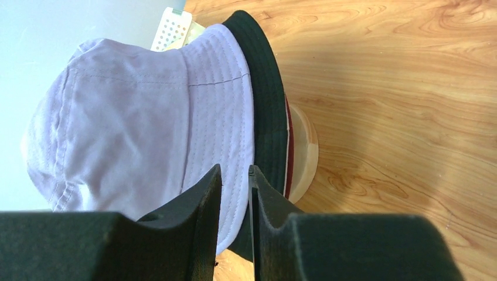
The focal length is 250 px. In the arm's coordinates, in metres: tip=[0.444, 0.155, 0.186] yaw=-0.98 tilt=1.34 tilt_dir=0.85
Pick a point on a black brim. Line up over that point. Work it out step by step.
Black brim: at (269, 102)
Going straight down, the gripper lands at: (364, 197)
Offset right in the picture: about -0.002 m
Offset up in the picture: about 0.059 m
Picture right, in the arm's axes = (cos(yaw), sin(yaw)) = (cos(-0.98), sin(-0.98)) = (0.557, -0.830)
Picture up, in the arm's axes = (-sin(yaw), cos(yaw)) = (0.830, 0.557)
Move = offset right * picture right + offset up * picture up = -0.002 * (0.557, -0.830) + 0.059 * (0.830, 0.557) = (0.048, 0.035) m
New position = tip + move = (0.444, 0.155) + (0.048, 0.035) = (0.492, 0.190) m
Distance to move = sqrt(0.048^2 + 0.035^2) = 0.059 m
Already lined up (within 0.02 m)? 0.059 >= 0.02, so no
